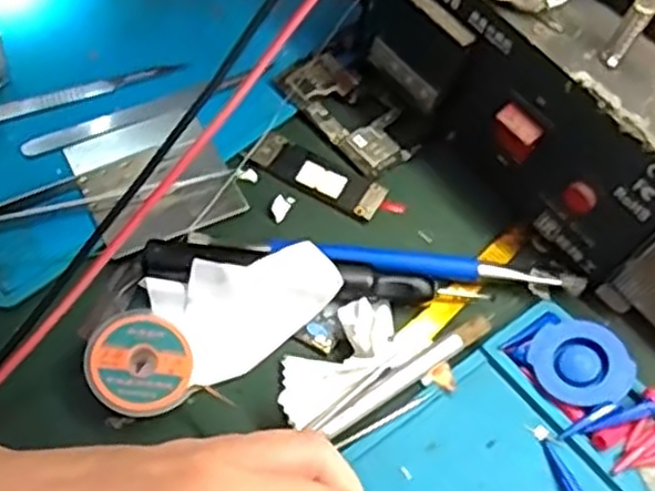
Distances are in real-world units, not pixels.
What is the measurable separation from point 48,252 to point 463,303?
185mm

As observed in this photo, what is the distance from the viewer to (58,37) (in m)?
0.386

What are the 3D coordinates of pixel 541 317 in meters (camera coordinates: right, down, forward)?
(0.087, 0.031, 0.351)

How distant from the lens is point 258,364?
329mm

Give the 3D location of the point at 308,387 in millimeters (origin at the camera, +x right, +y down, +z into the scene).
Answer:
(-8, 56, 310)

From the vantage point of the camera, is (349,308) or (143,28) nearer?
(349,308)

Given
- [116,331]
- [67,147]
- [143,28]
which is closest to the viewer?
[116,331]

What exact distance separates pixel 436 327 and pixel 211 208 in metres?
0.111

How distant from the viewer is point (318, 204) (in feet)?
1.228

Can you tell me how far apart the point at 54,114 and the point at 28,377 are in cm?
13.6

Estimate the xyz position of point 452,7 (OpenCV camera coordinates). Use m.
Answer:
(0.048, -0.096, 0.343)

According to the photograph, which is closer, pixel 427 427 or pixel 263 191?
pixel 427 427

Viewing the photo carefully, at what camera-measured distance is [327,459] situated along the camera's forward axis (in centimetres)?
26.5

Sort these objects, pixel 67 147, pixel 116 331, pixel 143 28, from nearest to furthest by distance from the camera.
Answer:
pixel 116 331
pixel 67 147
pixel 143 28

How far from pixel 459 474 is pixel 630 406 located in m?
0.072

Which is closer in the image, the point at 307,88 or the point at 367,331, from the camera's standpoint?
the point at 367,331

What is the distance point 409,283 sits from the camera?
0.345 metres

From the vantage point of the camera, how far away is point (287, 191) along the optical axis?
37.3 centimetres

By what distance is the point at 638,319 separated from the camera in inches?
14.28

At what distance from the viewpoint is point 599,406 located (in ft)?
1.084

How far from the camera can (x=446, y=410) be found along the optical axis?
0.329 m

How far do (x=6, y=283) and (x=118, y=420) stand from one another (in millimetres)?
83

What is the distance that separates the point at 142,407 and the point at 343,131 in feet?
0.560
